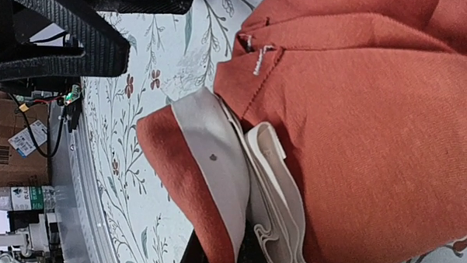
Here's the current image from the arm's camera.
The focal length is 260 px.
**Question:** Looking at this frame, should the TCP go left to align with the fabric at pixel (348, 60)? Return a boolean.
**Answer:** false

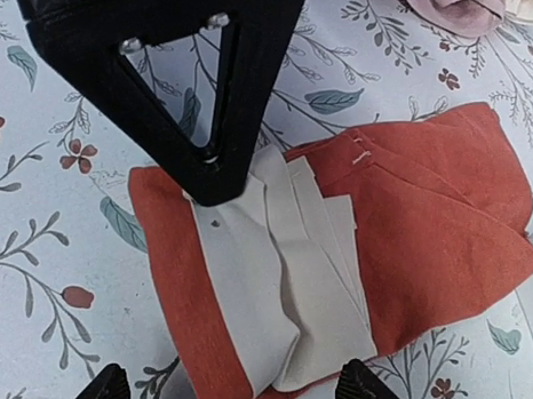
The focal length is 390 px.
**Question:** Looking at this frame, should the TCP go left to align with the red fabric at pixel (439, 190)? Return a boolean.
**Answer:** false

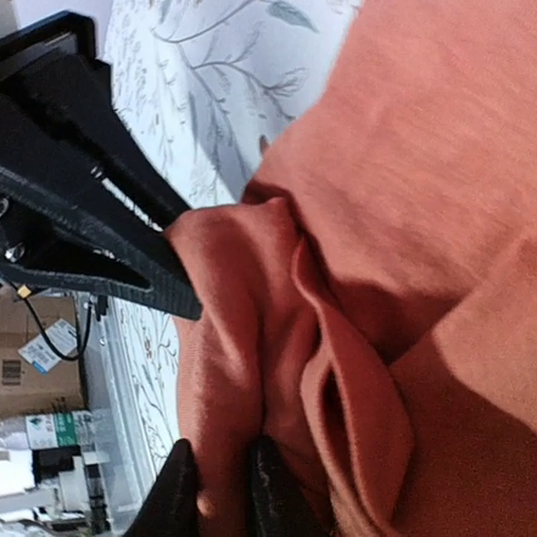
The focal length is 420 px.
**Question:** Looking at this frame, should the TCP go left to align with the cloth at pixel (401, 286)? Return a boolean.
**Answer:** false

